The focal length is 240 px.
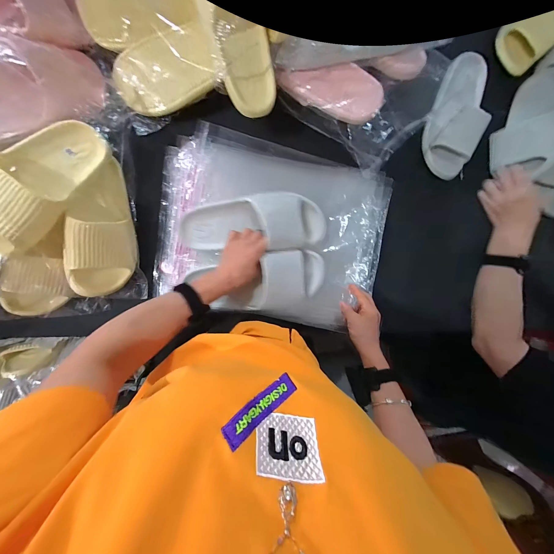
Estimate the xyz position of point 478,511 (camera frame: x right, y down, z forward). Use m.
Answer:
(0.164, 0.191, 0.197)

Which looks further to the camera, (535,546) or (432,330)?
(432,330)

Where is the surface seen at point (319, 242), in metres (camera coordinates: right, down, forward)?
(0.086, -0.070, 0.488)

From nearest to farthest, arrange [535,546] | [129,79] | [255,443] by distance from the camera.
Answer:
[255,443], [129,79], [535,546]

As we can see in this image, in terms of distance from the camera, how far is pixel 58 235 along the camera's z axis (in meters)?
0.38

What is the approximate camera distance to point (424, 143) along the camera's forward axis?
0.54 metres

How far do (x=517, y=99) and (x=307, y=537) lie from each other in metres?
0.89

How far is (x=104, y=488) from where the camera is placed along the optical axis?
0.412 feet

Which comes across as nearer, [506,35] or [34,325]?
[34,325]

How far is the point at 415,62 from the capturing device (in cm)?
42.8

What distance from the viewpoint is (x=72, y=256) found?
0.38m

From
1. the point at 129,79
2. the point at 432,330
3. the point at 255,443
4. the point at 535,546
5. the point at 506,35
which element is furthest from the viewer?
the point at 432,330

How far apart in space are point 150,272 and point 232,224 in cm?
18.8

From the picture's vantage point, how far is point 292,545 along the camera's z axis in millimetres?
119

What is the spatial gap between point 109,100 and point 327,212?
1.465ft

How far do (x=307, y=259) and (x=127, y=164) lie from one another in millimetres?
385

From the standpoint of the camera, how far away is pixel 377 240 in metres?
0.50

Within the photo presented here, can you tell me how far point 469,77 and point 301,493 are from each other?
80.3 cm

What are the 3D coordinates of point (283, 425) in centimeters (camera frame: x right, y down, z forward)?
(0.4, 10.1, 16.4)

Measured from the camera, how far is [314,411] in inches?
6.81

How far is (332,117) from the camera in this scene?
1.403 ft

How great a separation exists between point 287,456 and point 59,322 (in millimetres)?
513
